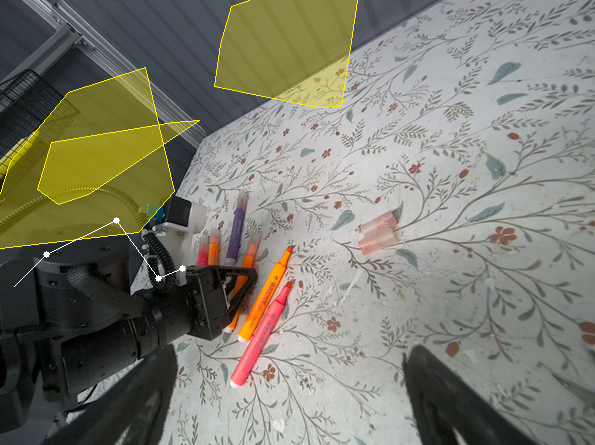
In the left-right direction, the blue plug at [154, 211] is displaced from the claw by 5.7 in to the left.
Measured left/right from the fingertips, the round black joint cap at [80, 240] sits 6.3 in to the left.
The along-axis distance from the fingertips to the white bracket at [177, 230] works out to 6.7 in.
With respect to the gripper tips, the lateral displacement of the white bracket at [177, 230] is 4.9 in to the left.
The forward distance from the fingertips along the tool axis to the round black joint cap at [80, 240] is 3.7 in.
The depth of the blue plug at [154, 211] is 10.2 in.
